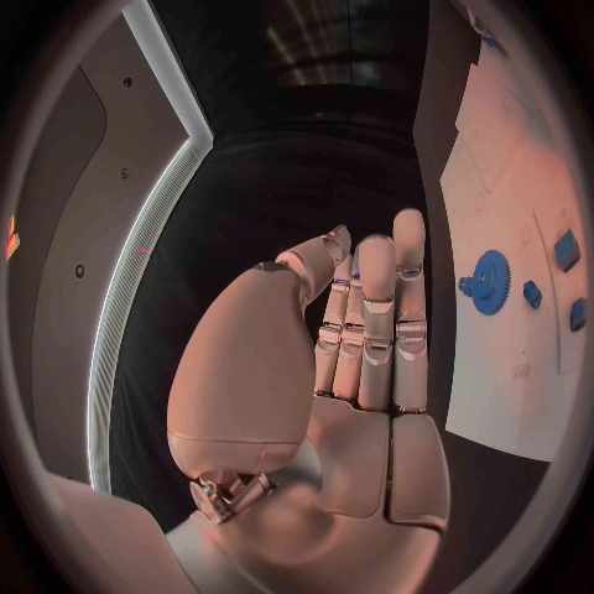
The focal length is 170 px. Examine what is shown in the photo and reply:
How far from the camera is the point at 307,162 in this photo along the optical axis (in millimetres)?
836

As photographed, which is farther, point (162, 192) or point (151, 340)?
point (162, 192)

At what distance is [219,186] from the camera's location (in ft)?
3.26

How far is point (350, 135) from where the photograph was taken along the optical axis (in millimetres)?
842

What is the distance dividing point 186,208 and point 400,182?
4.644 feet

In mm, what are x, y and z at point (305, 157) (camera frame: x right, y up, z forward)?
(40, 657, 855)

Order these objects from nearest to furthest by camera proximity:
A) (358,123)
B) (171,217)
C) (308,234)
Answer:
(308,234)
(358,123)
(171,217)

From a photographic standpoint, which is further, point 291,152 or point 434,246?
point 291,152

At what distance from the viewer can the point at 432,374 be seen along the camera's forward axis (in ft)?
0.76

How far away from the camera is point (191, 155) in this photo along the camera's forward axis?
3.856 ft

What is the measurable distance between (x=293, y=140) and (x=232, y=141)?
69.9cm

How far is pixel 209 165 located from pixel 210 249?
861 mm

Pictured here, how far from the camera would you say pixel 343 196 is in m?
0.70

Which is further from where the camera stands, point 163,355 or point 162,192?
point 162,192

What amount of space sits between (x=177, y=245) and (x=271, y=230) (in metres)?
0.70

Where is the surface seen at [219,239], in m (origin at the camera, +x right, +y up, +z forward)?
(-0.420, 0.247, 0.817)

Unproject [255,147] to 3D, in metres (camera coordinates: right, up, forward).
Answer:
(-0.321, 0.900, 1.044)

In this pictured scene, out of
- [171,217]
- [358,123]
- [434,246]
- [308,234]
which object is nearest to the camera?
[434,246]

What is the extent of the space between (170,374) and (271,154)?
121.4cm

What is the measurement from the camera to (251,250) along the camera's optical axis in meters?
0.74

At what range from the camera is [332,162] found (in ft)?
2.60

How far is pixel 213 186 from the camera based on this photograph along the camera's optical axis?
102.2cm

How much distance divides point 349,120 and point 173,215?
1.46 m
